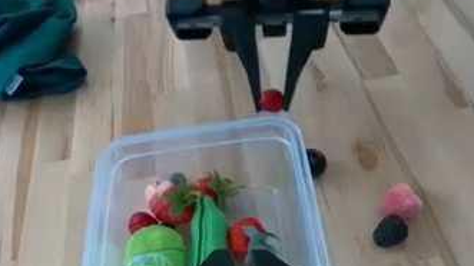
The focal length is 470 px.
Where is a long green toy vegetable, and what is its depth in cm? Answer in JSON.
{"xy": [209, 219], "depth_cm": 39.5}
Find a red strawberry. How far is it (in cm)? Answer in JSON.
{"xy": [142, 219], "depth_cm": 41.2}
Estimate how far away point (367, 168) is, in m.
0.430
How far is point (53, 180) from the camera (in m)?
0.488
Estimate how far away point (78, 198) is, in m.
0.469
